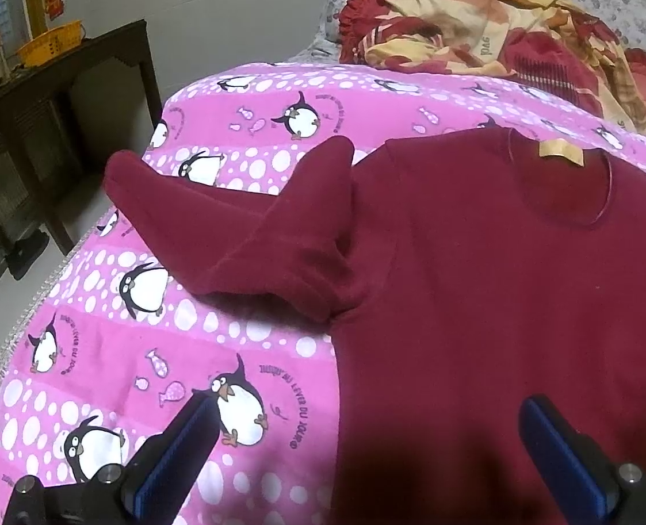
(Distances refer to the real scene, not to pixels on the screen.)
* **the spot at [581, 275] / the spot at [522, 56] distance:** 0.641m
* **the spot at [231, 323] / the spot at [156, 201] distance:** 0.143m
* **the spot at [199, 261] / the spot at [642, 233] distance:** 0.361m
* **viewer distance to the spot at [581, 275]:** 0.209m
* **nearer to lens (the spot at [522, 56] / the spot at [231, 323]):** The spot at [231, 323]
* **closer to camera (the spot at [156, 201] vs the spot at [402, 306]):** The spot at [402, 306]
